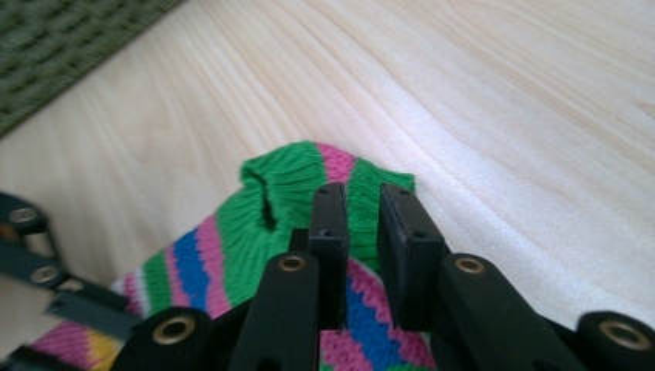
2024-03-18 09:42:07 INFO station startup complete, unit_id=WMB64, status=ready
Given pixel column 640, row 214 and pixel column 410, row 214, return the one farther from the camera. pixel column 640, row 214
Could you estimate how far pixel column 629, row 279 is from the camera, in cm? about 11.0 centimeters
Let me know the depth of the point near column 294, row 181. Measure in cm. about 12.2 centimeters
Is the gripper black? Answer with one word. Yes
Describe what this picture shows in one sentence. A black robot gripper is positioned over a colourful striped knitted item lying on a light wood-grain surface, with a dark green textured object in the corner.
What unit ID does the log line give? The unit ID in the log line is WMB64.
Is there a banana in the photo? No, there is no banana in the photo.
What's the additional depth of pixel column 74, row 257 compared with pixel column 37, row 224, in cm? about 6.0 centimeters
